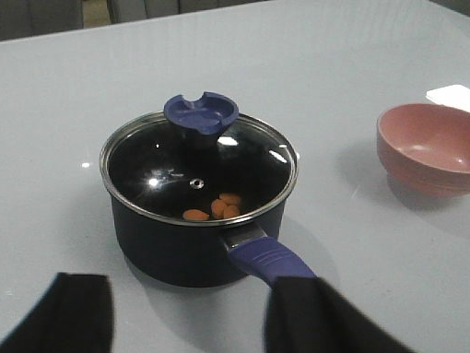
Prompt: Judging by the image, how wide do you think the pot is?
A. 8.5 in
B. 6.0 in
Response: B.

Prompt: What is the depth value of the pink bowl?
A. 21.4 in
B. 10.3 in
C. 44.4 in
D. 92.1 in
Response: A.

Prompt: Report the depth value at the pot.
A. 18.0 in
B. 12.1 in
Response: A.

Prompt: I'm trying to figure out if the handle at pixel (262, 257) or the lid at pixel (215, 193) is closer to the camera. Which?
A. the handle
B. the lid
Response: A.

